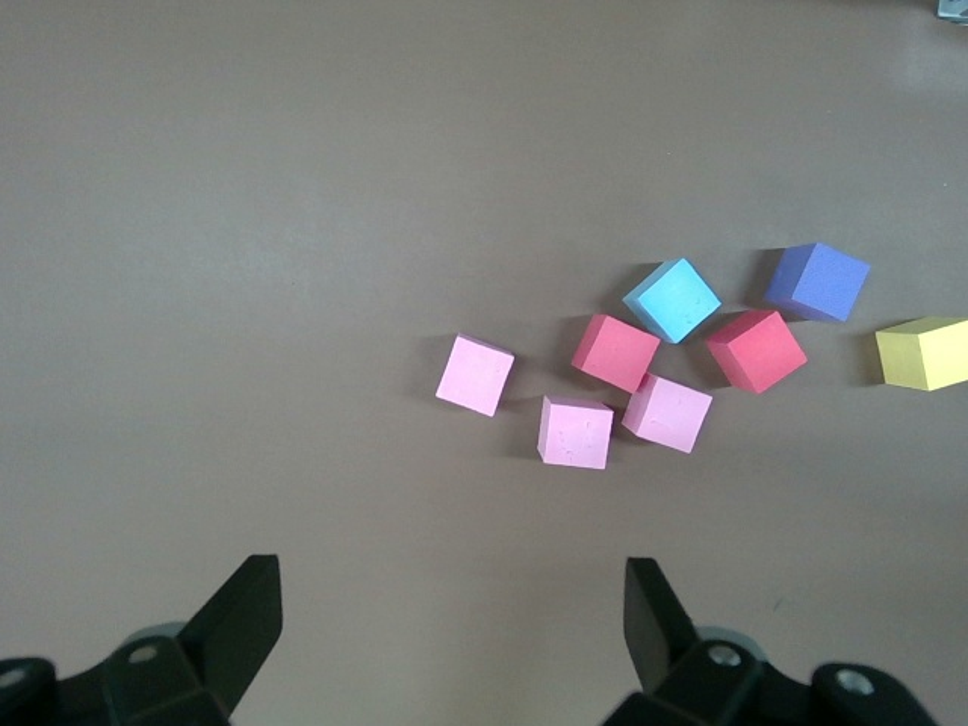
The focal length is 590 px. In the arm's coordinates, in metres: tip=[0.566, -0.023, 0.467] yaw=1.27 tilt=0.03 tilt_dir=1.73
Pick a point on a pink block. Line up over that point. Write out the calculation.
Pink block: pixel (475, 374)
Where the gripper would land: (467, 402)
Gap right in the picture: about 0.009 m
Gap up in the picture: about 0.027 m
Picture right, in the arm's axes = (cos(yaw), sin(yaw)) = (cos(1.27), sin(1.27)) = (0.296, 0.955)
Picture up, in the arm's axes = (-sin(yaw), cos(yaw)) = (-0.955, 0.296)
Move = gap right * picture right + gap up * picture up = 0.009 * (0.296, 0.955) + 0.027 * (-0.955, 0.296) = (-0.023, 0.017) m
New position = tip + move = (0.566, -0.023) + (-0.023, 0.017) = (0.543, -0.006) m
Length of the move = sqrt((-0.023)^2 + 0.017^2) = 0.029 m
Lined up already (within 0.02 m)? 0.029 >= 0.02, so no
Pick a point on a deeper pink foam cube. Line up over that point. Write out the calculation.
Deeper pink foam cube: pixel (616, 351)
Where the gripper would land: (467, 402)
Gap right in the picture: about 0.148 m
Gap up in the picture: about 0.046 m
Picture right, in the arm's axes = (cos(yaw), sin(yaw)) = (cos(1.27), sin(1.27)) = (0.296, 0.955)
Picture up, in the arm's axes = (-sin(yaw), cos(yaw)) = (-0.955, 0.296)
Move = gap right * picture right + gap up * picture up = 0.148 * (0.296, 0.955) + 0.046 * (-0.955, 0.296) = (0.000, 0.155) m
New position = tip + move = (0.566, -0.023) + (0.000, 0.155) = (0.566, 0.132) m
Length of the move = sqrt(0.000^2 + 0.155^2) = 0.155 m
Lined up already (within 0.02 m)? 0.155 >= 0.02, so no
